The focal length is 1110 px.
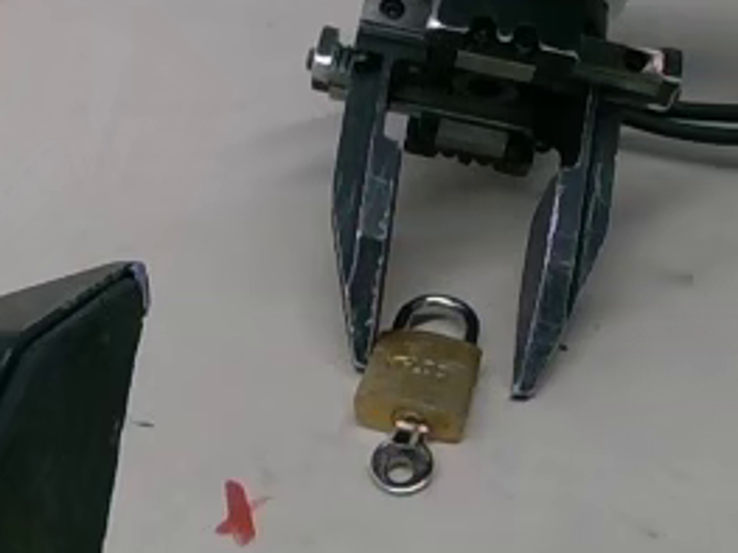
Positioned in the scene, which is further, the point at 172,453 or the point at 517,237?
the point at 517,237

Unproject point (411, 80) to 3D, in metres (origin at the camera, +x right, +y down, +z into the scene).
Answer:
(0.010, -0.048, 0.267)

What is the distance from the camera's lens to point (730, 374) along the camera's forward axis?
0.812 feet

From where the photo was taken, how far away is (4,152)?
13.10 inches

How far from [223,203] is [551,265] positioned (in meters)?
0.099

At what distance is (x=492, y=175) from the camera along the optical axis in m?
0.310

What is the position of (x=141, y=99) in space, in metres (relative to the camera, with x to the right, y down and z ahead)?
(-0.072, -0.057, 0.354)

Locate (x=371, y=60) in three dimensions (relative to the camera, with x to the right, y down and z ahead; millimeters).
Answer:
(1, -52, 264)

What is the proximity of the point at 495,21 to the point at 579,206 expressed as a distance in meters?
0.047

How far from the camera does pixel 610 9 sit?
26.6 centimetres

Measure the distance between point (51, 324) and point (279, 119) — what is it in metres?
0.262

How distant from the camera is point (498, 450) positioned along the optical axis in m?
0.232

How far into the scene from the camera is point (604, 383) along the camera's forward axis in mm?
246

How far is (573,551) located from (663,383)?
0.053 m

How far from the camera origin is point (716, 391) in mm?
244

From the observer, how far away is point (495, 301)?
26.9cm

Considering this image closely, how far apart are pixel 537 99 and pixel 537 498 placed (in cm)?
10.0

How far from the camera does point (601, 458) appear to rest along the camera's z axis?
0.229 meters
